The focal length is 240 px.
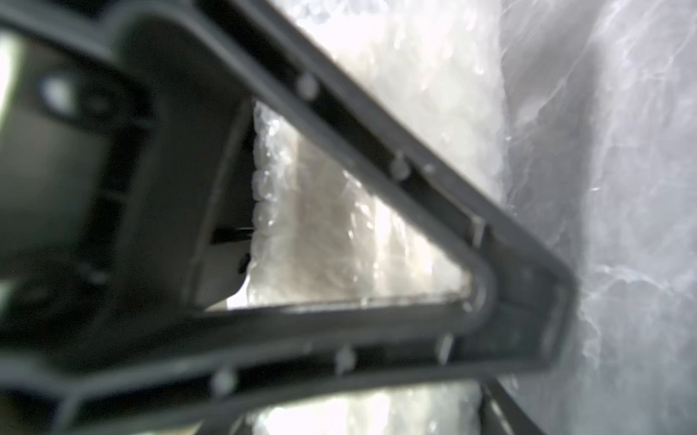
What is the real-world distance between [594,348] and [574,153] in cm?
8.1

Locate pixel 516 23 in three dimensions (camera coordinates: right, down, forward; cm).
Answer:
(8.0, -9.0, 12.3)

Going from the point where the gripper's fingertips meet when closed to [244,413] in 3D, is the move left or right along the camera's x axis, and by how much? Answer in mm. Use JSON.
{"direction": "left", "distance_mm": 22}

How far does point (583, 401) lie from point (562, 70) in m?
0.140

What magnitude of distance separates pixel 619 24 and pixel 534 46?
3.1 centimetres

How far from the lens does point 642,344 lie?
99 millimetres

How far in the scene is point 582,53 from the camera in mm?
112

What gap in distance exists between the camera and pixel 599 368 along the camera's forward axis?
4.09 inches

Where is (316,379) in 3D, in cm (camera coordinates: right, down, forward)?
(-0.8, 2.8, 4.4)

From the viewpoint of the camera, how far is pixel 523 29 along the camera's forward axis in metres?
0.122

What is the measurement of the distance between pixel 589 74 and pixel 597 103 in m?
0.013

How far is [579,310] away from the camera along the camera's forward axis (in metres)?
0.108

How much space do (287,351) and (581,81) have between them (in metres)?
0.155

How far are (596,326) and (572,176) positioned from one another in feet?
0.203

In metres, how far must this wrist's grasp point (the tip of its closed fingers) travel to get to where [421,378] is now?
0.057

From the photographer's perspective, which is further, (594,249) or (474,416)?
(594,249)

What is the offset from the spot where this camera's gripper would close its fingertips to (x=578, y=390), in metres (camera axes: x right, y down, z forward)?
(0.096, 0.022, 0.011)

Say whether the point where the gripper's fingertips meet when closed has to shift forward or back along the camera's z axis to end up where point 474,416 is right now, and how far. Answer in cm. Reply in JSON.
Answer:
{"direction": "back", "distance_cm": 3.5}

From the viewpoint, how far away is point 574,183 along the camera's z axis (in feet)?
0.363

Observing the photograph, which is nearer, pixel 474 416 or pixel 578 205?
pixel 474 416

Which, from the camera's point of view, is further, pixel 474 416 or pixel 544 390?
pixel 544 390

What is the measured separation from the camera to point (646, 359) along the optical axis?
0.322ft

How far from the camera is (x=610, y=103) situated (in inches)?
4.21

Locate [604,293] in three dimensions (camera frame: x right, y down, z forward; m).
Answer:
(0.106, 0.033, 0.105)

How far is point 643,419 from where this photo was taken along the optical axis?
9.8 centimetres
